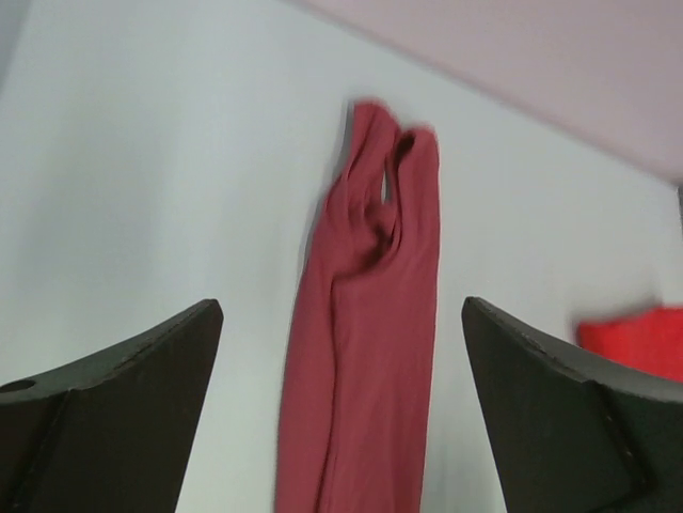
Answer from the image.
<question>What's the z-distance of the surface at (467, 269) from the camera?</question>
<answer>The depth is 455 millimeters.</answer>
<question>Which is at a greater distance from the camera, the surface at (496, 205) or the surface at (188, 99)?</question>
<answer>Probably the surface at (496, 205).</answer>
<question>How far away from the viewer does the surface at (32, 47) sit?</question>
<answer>297 millimeters or so.</answer>
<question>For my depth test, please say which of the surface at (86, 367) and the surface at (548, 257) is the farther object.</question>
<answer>The surface at (548, 257), it's more distant.</answer>
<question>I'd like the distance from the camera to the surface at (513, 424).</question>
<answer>I'd estimate 106 millimeters.</answer>
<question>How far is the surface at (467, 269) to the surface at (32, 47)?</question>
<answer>Just about 425 millimeters.</answer>
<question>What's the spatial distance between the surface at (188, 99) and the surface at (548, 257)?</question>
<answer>Around 444 millimeters.</answer>
